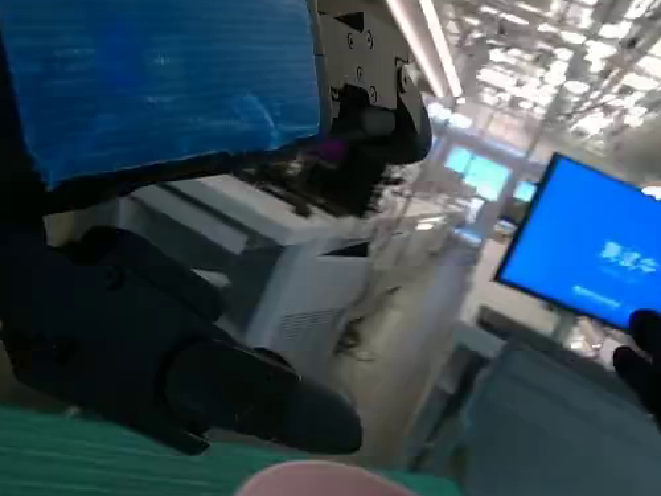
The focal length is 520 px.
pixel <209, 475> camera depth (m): 0.5
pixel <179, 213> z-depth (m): 1.4
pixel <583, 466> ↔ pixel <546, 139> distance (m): 4.4
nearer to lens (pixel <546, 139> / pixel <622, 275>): pixel <622, 275>
